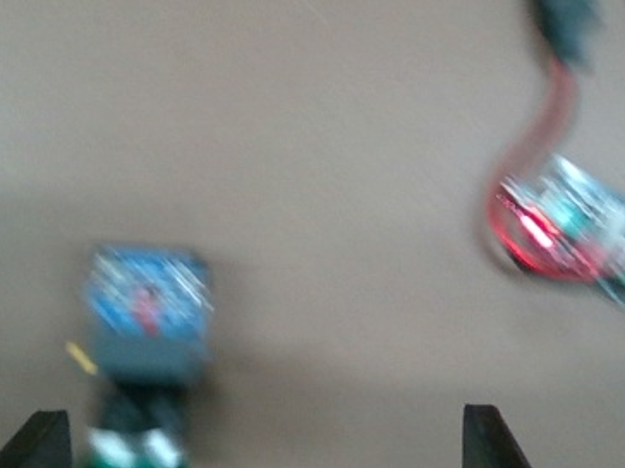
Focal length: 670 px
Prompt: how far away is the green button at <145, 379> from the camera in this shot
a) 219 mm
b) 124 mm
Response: a)

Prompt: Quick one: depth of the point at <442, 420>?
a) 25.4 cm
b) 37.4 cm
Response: a)

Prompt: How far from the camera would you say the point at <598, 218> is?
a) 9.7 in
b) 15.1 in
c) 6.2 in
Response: a)

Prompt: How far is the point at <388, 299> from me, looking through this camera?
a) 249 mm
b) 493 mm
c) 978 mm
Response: a)

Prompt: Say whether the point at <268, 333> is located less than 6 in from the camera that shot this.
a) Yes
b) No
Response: b)

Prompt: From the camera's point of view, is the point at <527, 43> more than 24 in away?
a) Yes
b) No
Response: b)

